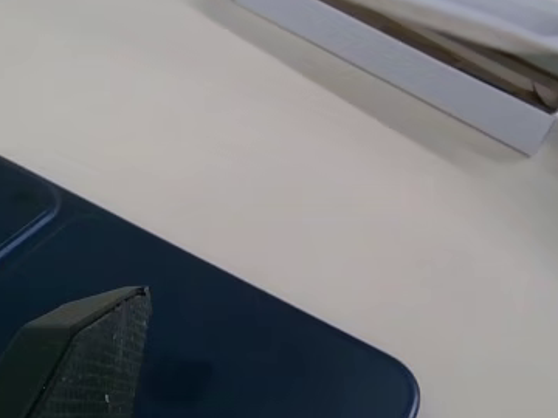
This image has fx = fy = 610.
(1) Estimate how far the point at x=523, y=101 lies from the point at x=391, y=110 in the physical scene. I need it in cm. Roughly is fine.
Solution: 6 cm
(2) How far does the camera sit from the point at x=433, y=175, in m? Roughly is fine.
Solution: 0.24 m
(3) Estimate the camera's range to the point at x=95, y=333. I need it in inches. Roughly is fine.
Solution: 3 in
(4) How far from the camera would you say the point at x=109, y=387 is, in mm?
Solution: 84 mm
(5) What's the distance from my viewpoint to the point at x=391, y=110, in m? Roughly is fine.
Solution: 0.27 m
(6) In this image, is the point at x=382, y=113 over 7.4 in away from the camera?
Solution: yes
